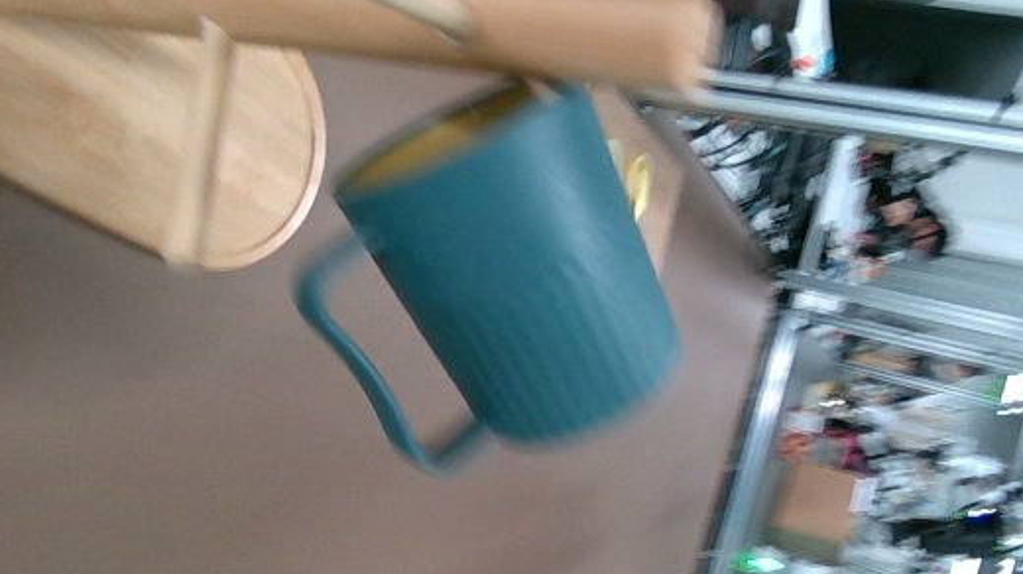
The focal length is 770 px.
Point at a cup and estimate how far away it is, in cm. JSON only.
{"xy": [492, 217], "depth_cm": 20.7}
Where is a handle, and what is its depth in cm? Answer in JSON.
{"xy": [453, 455], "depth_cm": 28.2}
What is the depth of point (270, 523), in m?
0.508
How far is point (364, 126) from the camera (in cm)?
49.4
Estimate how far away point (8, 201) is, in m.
0.317
